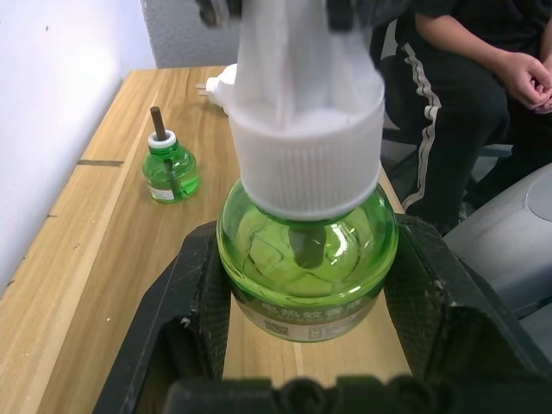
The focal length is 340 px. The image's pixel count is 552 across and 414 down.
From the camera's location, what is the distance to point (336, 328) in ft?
0.249

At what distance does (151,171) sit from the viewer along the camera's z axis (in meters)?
0.272

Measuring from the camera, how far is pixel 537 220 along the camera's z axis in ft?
0.990

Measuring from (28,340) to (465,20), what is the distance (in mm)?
1098

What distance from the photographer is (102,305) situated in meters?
0.208

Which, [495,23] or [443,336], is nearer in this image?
[443,336]

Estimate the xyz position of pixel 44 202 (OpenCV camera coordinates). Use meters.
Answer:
(-0.199, -0.004, 0.291)

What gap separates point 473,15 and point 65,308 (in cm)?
108.4

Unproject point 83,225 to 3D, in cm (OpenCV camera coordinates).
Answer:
(-14.9, 1.5, 26.2)

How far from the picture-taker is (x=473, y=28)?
35.08 inches

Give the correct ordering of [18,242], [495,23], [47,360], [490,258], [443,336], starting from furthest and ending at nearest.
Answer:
[495,23] → [490,258] → [18,242] → [47,360] → [443,336]

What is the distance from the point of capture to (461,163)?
34.41 inches

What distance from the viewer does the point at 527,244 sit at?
30.2 centimetres

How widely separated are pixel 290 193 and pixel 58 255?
0.242m

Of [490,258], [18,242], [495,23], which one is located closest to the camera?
[18,242]

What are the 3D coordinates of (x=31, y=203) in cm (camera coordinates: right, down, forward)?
(-20.0, -0.3, 27.6)

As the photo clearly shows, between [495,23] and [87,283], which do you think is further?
[495,23]

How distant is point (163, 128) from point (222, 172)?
2.60 inches

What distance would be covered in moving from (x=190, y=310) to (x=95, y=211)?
24.9 cm

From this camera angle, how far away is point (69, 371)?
0.180 metres

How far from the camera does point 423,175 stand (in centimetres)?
91.9

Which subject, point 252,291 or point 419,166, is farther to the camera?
point 419,166

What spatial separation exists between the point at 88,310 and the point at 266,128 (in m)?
0.202
